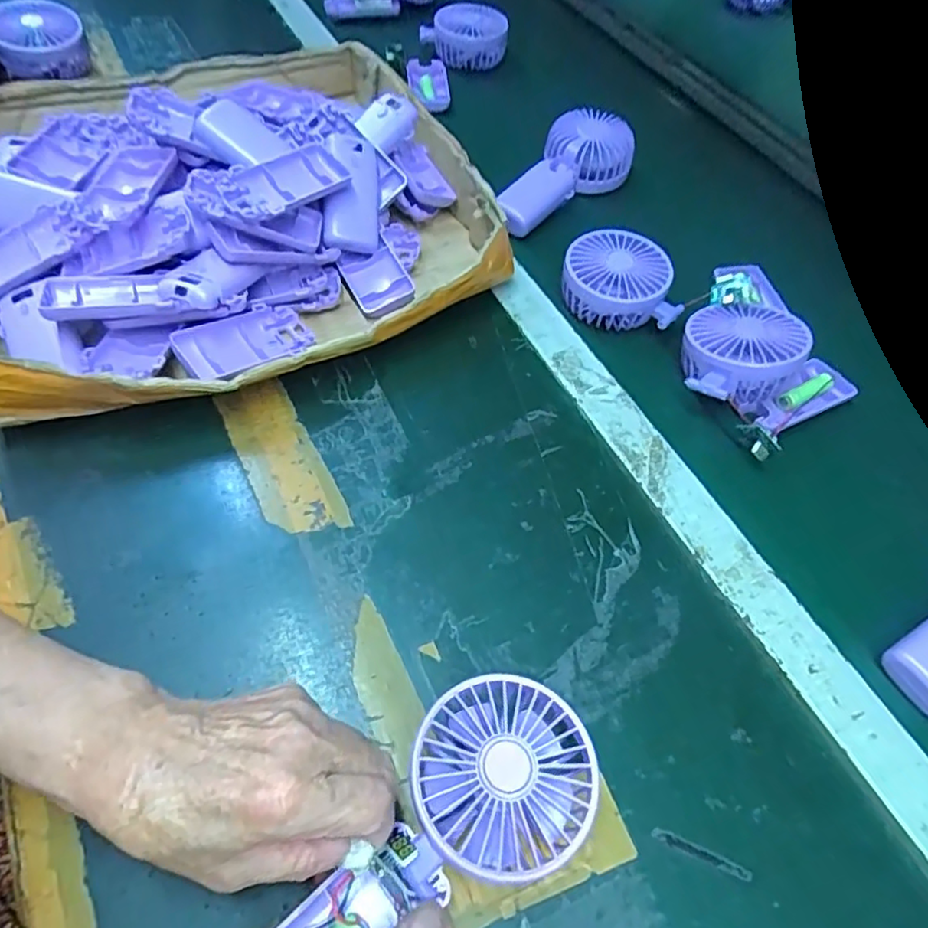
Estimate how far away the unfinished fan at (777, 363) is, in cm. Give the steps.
Edge pixels: (715, 269), (832, 408)
True size ≈ 13.9 cm
Apparent size = sqrt((832 - 715)^2 + (408 - 269)^2) = 182 px
Focal length ≈ 610 px
Distance = focal length * true size / apparent size = 610 * 13.9 / 182 = 46.6 cm
